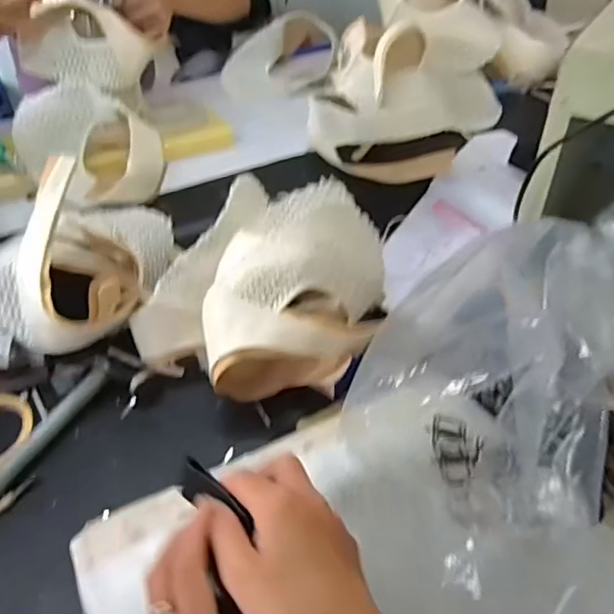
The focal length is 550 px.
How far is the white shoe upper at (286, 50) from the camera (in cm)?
105.2
